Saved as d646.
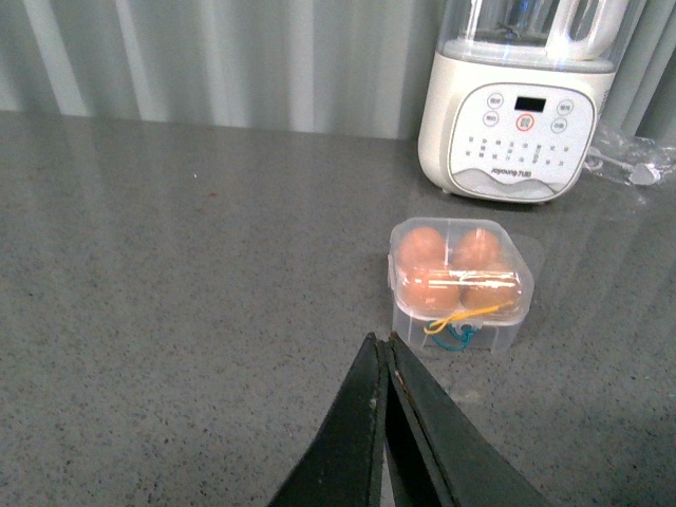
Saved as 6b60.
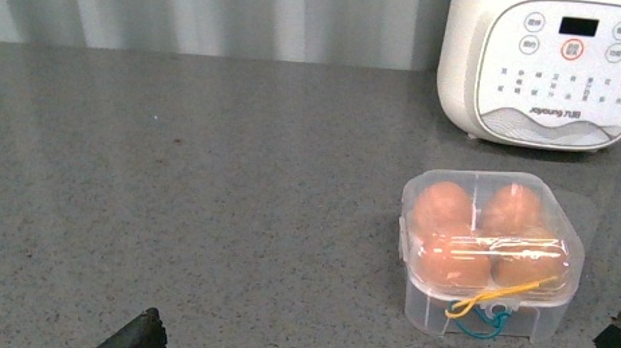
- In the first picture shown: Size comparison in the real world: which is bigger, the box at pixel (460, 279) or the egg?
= box
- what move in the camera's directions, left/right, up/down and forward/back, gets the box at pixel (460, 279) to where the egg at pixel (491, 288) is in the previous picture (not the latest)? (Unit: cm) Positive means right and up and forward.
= [+1.9, -0.6, -0.7]
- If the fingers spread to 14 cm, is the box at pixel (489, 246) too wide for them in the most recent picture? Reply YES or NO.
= NO
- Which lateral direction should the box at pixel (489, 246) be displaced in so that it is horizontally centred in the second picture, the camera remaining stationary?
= left
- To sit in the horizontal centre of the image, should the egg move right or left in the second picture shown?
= left
